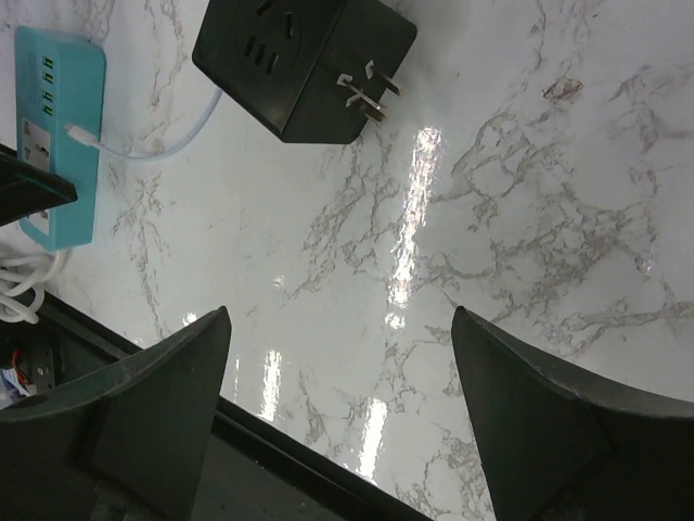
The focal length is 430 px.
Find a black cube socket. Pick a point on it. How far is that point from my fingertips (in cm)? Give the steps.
Where the fingertips would meet: pixel (339, 320), depth ≈ 14.9 cm
Black cube socket: pixel (305, 59), depth ≈ 14.9 cm
Forward = object depth - fingertip depth = 14.9 - 14.9 = 0.0 cm
Right of the fingertips ≈ -1.2 cm
Down from the fingertips ≈ -9.2 cm
Total distance = √(forward² + right² + down²) = √(0.0² + (-1.2)² + (-9.2)²) = 9.3 cm
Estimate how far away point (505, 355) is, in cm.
10.1
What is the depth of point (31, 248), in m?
0.42
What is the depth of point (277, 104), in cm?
15.9
